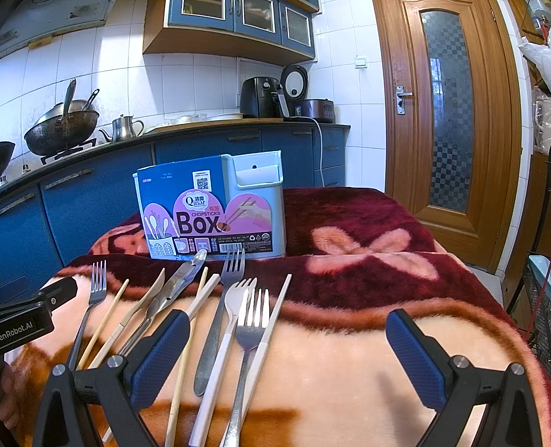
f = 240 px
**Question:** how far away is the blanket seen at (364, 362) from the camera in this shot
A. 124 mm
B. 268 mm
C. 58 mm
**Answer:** A

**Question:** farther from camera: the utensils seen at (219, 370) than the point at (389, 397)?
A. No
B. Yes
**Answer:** B

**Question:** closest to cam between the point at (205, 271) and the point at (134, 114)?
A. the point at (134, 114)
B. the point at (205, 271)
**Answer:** B

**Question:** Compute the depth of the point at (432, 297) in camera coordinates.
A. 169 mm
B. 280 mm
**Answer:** A

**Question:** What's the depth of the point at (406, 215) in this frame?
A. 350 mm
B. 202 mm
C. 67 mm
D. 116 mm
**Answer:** A

